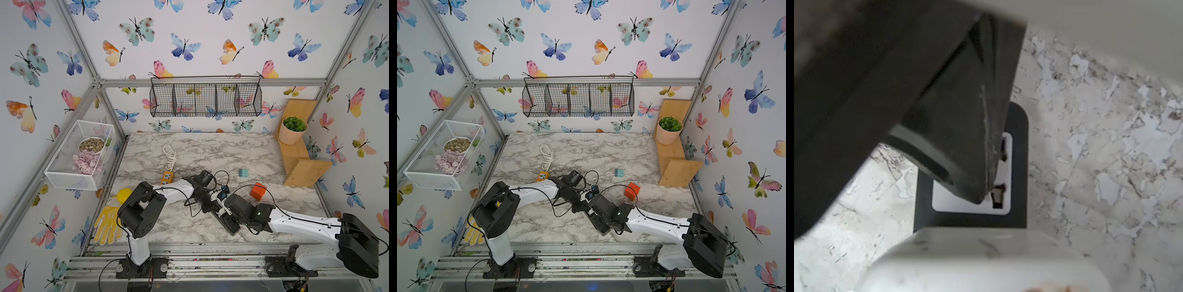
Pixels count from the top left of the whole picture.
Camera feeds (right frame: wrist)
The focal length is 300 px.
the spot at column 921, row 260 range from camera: 6.4 centimeters.
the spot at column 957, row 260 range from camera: 6.4 centimeters.
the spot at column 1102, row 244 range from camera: 16.4 centimeters.
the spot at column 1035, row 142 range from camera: 16.8 centimeters.
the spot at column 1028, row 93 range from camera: 17.1 centimeters.
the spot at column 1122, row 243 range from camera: 16.5 centimeters.
